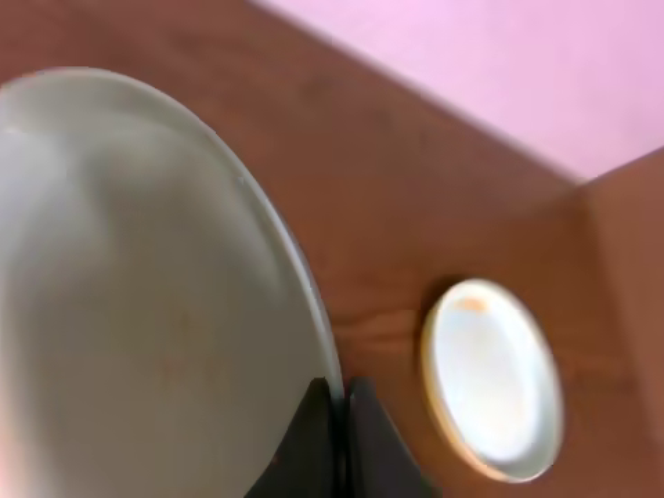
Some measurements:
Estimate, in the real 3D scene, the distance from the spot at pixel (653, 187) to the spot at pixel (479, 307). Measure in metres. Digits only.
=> 0.423
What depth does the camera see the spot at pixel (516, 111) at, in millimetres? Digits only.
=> 630
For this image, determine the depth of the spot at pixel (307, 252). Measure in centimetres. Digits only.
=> 39.0
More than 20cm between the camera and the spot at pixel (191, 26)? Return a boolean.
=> true
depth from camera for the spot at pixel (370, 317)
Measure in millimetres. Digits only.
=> 402
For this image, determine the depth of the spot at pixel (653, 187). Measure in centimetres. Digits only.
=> 68.6
